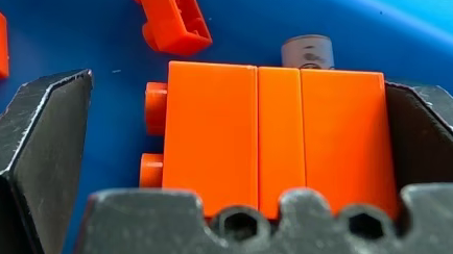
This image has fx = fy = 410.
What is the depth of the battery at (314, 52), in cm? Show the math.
True size ≈ 1.3 cm
Endpoints: (281, 52), (332, 52)
Apparent size = 332 − 281 = 51 px
Depth = focal length × true size ÷ apparent size = 410 × 1.3 ÷ 51 = 10.5 cm
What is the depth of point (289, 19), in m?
0.118
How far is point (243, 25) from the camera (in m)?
0.118
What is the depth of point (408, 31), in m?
0.116
